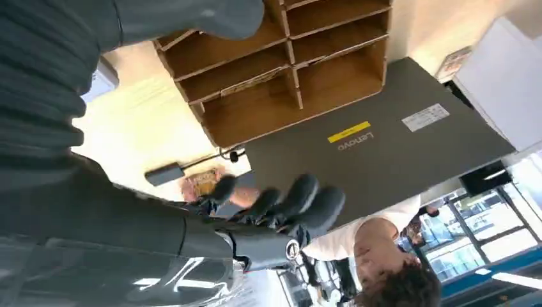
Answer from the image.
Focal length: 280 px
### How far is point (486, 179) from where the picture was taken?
Looks like 2734 millimetres.

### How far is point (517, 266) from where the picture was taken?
Looks like 4794 millimetres.

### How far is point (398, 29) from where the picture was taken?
Looks like 440 millimetres.

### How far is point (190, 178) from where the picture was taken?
Looks like 663 millimetres.

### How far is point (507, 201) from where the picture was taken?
Looks like 4909 millimetres.

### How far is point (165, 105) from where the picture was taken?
Looks like 392 millimetres.

